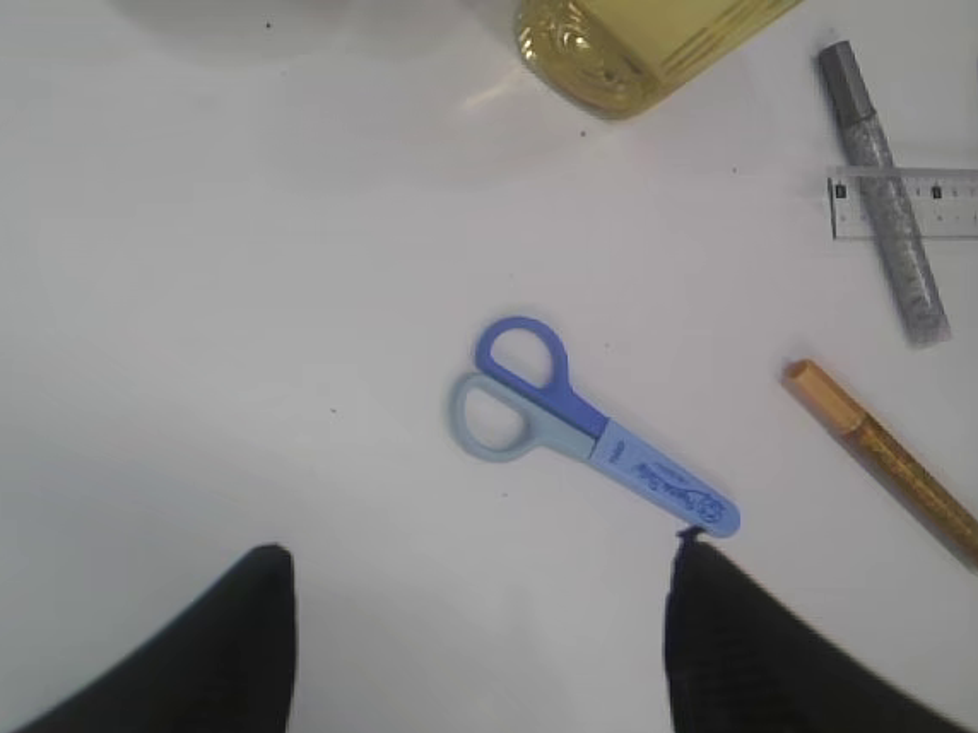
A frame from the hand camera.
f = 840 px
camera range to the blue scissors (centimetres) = 29.6
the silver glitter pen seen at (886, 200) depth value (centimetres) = 34.3
